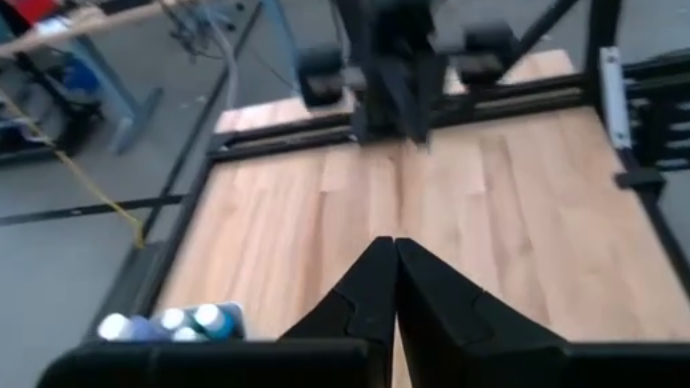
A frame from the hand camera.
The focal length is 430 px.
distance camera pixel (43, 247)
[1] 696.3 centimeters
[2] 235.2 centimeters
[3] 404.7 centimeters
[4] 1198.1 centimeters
[2] 235.2 centimeters
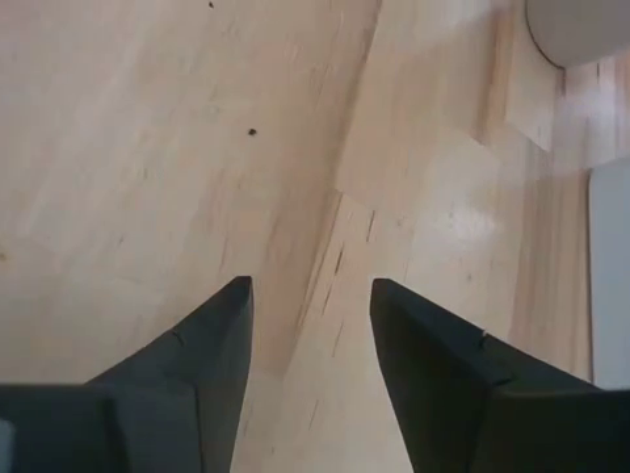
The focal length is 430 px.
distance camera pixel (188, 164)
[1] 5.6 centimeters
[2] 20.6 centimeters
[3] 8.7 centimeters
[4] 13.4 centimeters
[4] 13.4 centimeters
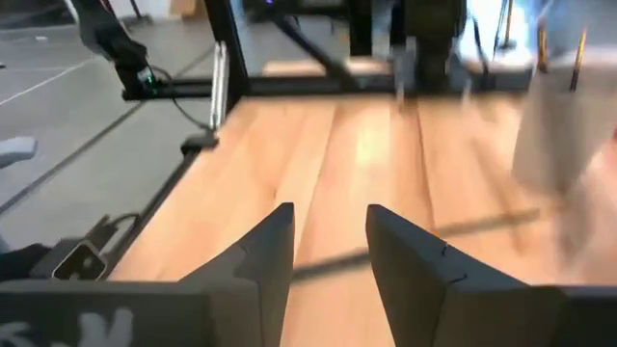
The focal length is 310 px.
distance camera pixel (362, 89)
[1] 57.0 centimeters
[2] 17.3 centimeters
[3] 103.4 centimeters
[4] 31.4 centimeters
[1] 57.0 centimeters
